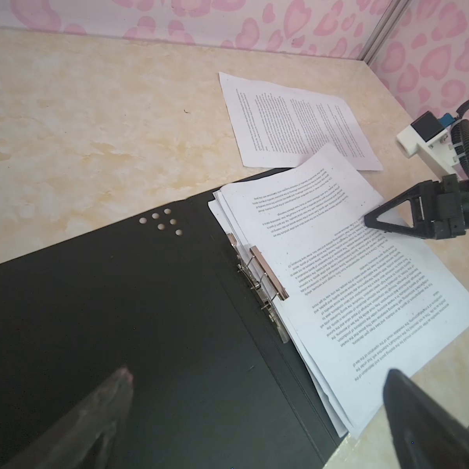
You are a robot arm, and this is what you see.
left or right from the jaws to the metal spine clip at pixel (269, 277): right
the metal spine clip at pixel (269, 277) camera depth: 301 mm
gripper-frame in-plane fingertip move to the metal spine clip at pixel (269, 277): right: 17 mm, then down: 89 mm
